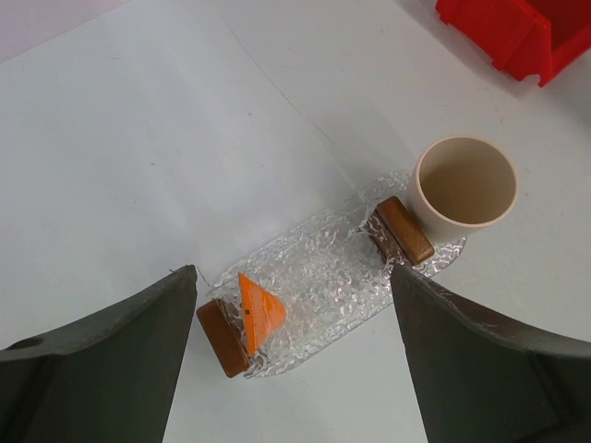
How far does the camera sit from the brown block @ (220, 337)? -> approx. 27.3 cm
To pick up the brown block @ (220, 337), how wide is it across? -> approx. 2.2 cm
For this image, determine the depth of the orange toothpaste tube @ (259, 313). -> approx. 21.8 cm
